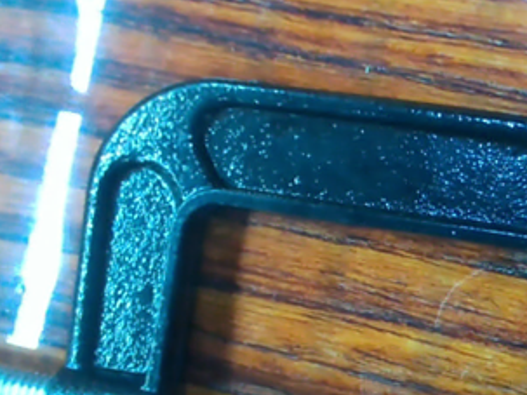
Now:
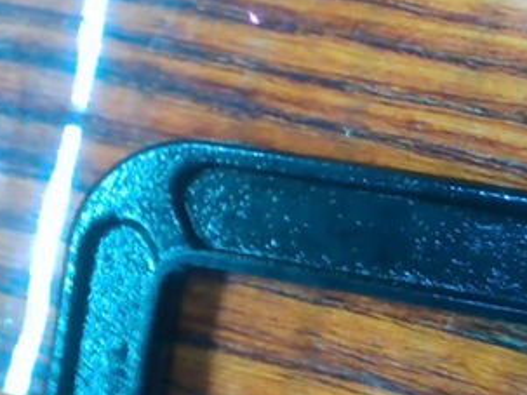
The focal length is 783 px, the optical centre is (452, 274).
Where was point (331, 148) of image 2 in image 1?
[350, 85]
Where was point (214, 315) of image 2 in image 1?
[237, 258]
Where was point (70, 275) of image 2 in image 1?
[92, 221]
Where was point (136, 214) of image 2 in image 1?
[157, 156]
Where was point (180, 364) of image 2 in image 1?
[203, 308]
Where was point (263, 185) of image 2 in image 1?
[284, 123]
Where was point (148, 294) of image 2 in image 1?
[171, 235]
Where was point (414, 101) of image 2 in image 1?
[434, 35]
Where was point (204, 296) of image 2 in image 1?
[226, 239]
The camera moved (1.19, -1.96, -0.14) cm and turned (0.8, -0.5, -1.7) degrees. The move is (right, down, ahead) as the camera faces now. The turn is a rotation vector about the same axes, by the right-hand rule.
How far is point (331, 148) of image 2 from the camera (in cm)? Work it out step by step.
In image 1: (350, 85)
Lens distortion: small
Corrected for the turn = (350, 85) rotated by (-0.8, 0.5, 1.7) degrees = (363, 94)
Shift in y = 94 - 148 = -54 px
Pixels from centre = 94 - 274 = -180 px
Depth = (focal length · move down - pixels from centre · move ahead) / shift = (783 · (-1.96) - (-180) · (-0.14)) / (-54) = (-1534.68 - 25.2) / (-54) = -1559.88 / (-54) = 28.9 cm
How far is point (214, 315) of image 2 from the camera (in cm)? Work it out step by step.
In image 1: (237, 258)
Lens distortion: small
Corrected for the turn = (237, 258) rotated by (-0.8, 0.5, 1.7) degrees = (245, 263)
Shift in y = 263 - 315 = -52 px
Pixels from centre = 263 - 274 = -11 px
Depth = (focal length · move down - pixels from centre · move ahead) / shift = (783 · (-1.96) - (-11) · (-0.14)) / (-52) = (-1534.68 - 1.54) / (-52) = -1536.22 / (-52) = 29.5 cm
